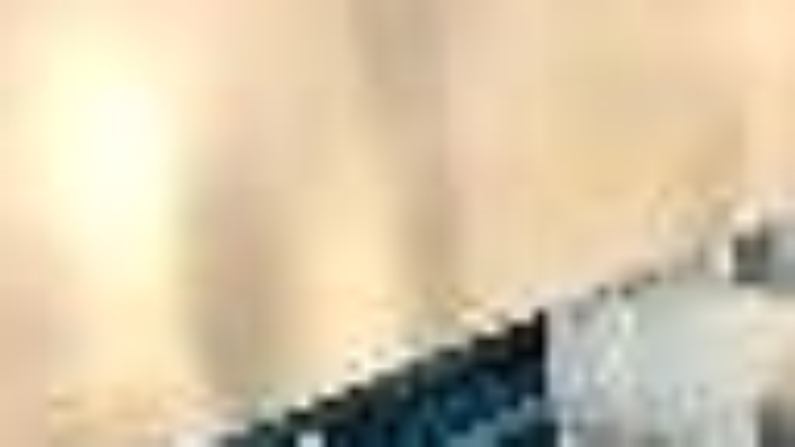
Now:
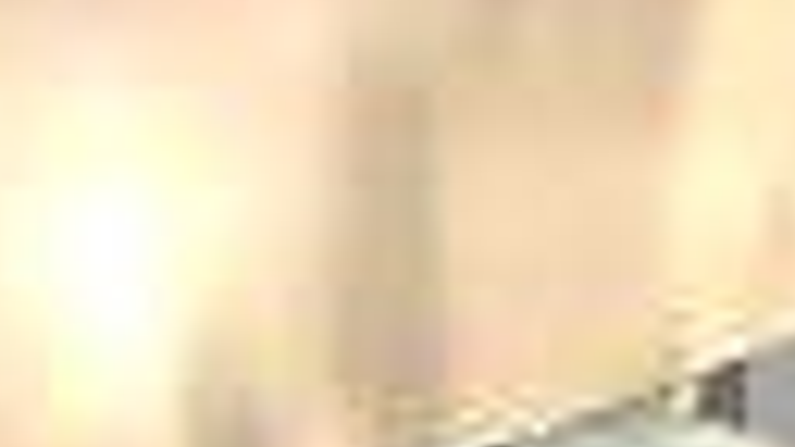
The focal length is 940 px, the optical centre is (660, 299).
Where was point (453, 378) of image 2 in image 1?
[468, 265]
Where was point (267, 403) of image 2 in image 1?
[271, 295]
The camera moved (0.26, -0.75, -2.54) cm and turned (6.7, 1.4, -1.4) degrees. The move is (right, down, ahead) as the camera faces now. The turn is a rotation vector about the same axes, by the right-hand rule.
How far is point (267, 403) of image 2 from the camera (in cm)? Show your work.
Match in image 1: (271, 295)
Lens distortion: too large to triangulate
Estimated depth ≈ 35.1 cm
